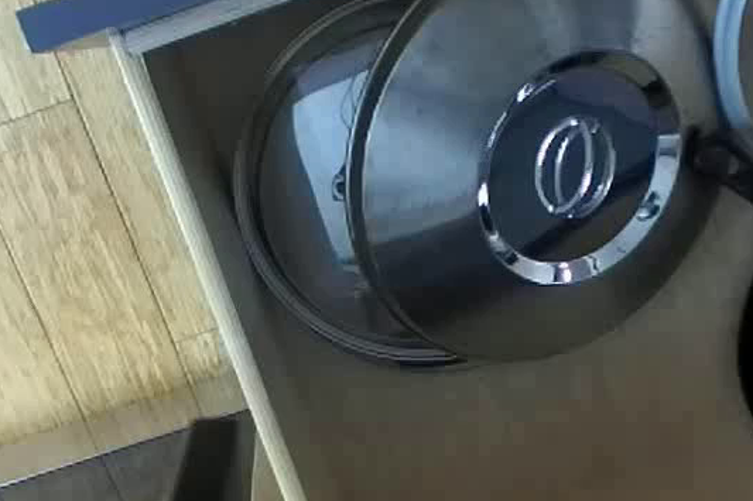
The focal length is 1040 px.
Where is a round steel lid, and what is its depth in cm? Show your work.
Location: (526, 196)
Endpoints: (353, 139), (688, 139)
Size in the image = 688 - 353 = 335 px
Physical size ≈ 20.5 cm
Distance from the camera = focal length * physical size / size in the image = 1040 * 20.5 / 335 = 63.6 cm
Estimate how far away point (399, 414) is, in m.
0.718
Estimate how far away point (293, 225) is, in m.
0.664
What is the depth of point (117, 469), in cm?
118.7
